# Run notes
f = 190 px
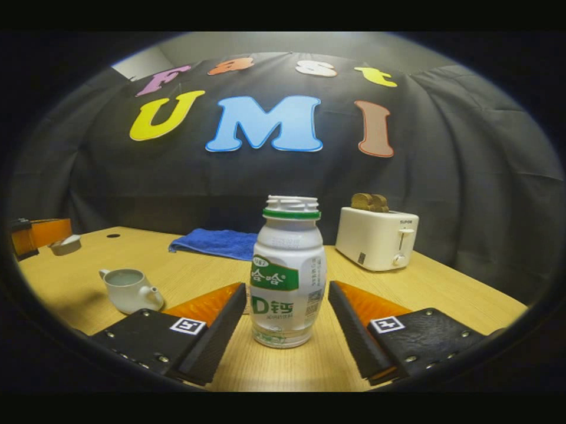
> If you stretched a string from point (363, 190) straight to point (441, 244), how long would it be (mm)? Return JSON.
{"value_mm": 470}
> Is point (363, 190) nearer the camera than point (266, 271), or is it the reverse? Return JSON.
{"value": "point (266, 271)"}
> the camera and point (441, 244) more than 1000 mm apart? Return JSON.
{"value": false}
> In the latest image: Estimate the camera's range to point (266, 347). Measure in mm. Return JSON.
{"value_mm": 153}
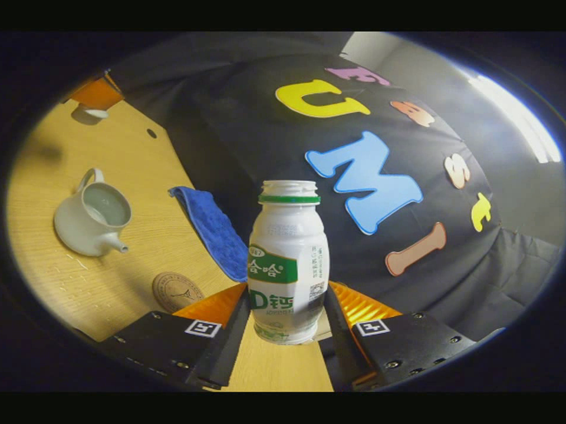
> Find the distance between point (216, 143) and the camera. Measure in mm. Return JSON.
{"value_mm": 670}
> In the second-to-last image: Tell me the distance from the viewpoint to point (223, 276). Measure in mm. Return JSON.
{"value_mm": 339}
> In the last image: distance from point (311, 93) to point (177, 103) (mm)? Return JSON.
{"value_mm": 556}
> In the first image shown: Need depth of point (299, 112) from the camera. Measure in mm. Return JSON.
{"value_mm": 586}
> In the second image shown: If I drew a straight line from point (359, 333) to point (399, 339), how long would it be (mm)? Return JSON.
{"value_mm": 20}
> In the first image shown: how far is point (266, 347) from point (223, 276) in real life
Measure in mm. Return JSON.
{"value_mm": 211}
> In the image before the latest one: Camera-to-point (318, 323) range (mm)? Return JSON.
{"value_mm": 202}
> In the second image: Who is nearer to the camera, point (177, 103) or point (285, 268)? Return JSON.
{"value": "point (285, 268)"}
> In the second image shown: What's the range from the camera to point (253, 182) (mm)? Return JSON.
{"value_mm": 632}
